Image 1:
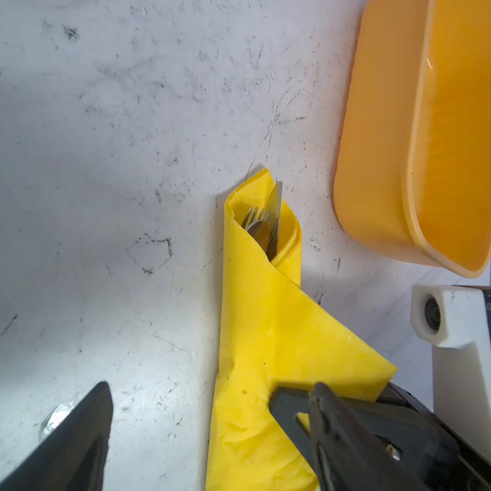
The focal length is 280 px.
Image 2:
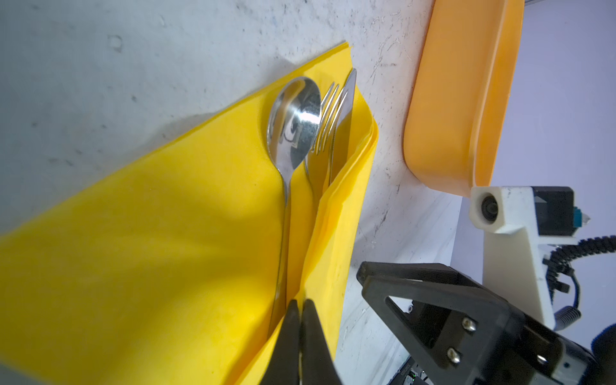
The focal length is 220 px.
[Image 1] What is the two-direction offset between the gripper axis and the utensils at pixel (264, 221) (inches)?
1.4 inches to the right, 0.6 inches up
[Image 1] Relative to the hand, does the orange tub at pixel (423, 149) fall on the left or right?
right
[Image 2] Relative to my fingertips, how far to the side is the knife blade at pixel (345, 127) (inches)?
1.3 inches to the right
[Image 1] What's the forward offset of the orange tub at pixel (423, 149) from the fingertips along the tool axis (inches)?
9.9 inches
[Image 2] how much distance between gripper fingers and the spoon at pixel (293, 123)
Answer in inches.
3.2 inches
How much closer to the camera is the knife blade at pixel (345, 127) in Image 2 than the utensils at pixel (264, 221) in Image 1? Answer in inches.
1.2 inches
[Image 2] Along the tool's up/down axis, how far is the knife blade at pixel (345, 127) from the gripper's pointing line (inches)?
2.2 inches up
